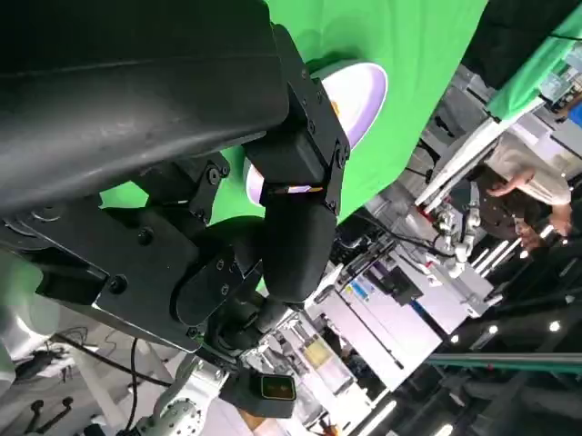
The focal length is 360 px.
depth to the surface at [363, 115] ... 43.7 centimeters
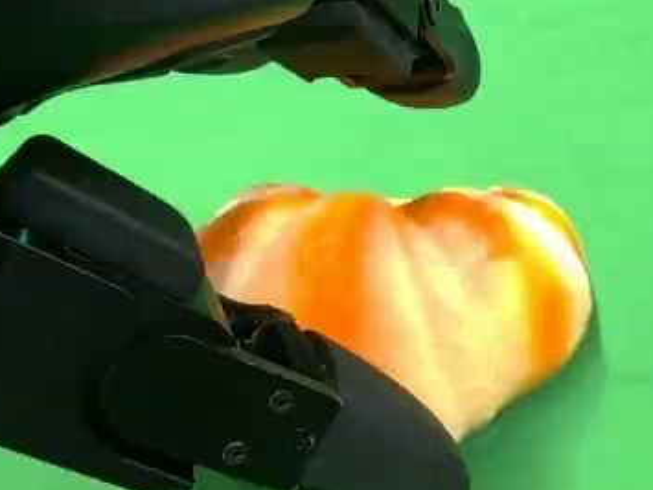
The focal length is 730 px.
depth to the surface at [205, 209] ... 29.4 centimeters
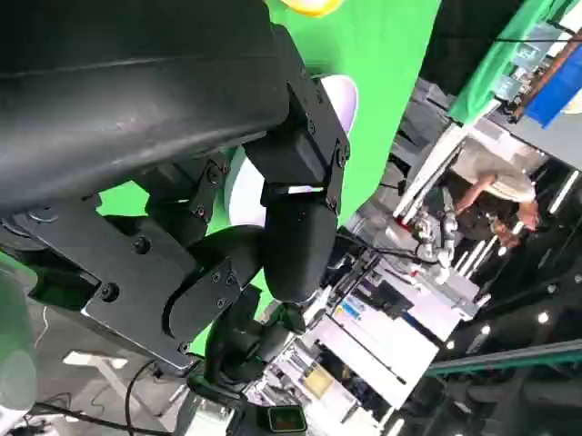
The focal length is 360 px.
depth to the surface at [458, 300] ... 272.5 centimeters
